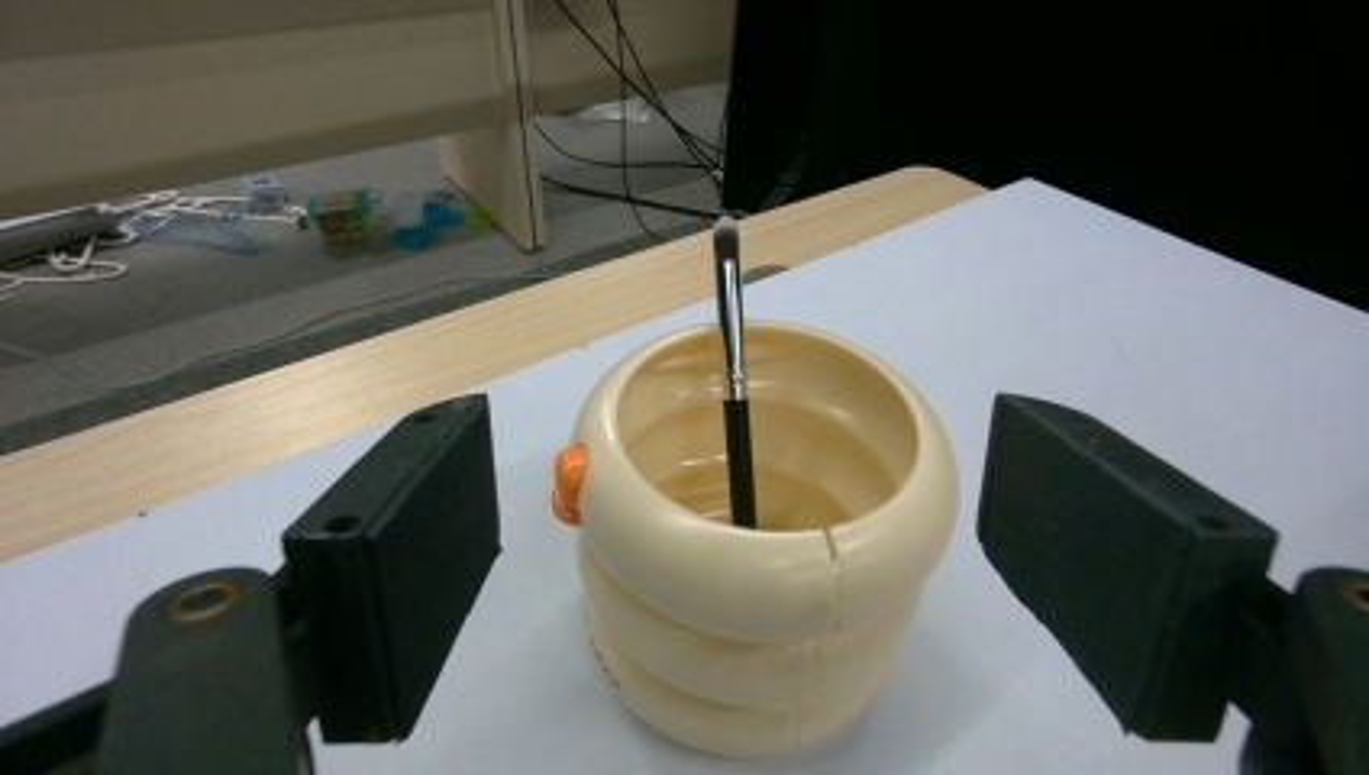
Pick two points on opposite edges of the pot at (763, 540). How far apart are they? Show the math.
True size ≈ 12.5 cm
Edge pixels: (652, 727), (827, 335)
Size in pixels = √((827 - 652)² + (727 - 335)²) = 429 px
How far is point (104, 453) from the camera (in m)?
0.33
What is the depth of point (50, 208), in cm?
114.6
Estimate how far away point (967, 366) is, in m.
0.37
